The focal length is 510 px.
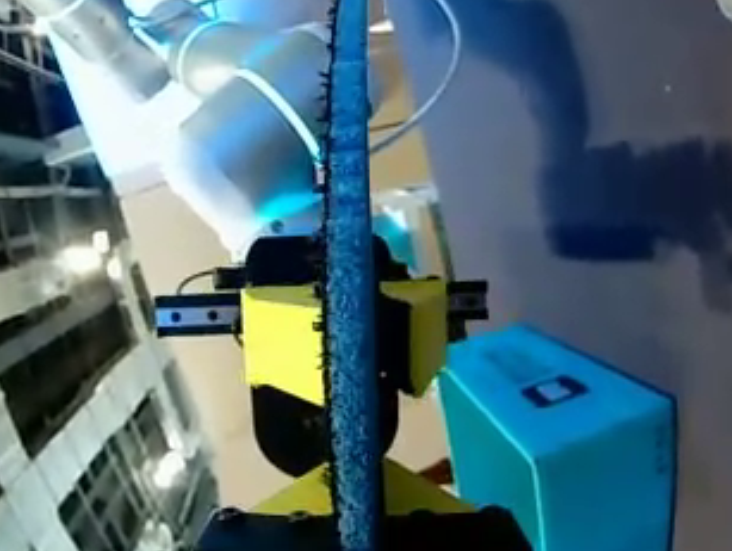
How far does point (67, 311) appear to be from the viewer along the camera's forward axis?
209.48 inches

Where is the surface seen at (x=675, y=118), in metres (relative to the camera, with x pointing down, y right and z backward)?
(-0.108, 0.215, -0.289)

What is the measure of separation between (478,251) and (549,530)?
53.0cm

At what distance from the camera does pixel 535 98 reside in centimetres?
48.8

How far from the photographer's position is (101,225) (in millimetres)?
6173

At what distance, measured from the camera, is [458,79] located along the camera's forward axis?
689mm

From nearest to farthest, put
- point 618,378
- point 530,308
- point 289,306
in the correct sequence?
1. point 289,306
2. point 618,378
3. point 530,308

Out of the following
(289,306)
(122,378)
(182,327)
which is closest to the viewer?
(289,306)

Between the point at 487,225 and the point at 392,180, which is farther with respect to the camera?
the point at 392,180

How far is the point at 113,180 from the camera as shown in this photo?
205.0cm

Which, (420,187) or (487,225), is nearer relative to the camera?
(487,225)

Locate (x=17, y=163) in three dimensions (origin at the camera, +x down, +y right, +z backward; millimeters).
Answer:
(-1292, -4067, -4774)

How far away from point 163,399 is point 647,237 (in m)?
7.19

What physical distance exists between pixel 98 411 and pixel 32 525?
1.86 m

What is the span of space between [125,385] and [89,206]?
243.9 cm

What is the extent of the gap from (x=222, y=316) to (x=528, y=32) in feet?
1.42

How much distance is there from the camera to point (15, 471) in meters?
3.75

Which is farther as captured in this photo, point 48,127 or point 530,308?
point 48,127

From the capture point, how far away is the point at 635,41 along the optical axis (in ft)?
0.99

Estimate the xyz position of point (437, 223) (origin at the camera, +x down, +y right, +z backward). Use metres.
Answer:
(-0.183, 0.250, -1.745)

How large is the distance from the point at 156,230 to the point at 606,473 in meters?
2.29

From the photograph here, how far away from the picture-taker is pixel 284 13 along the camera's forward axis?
73.31 inches

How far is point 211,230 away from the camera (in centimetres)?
232.3
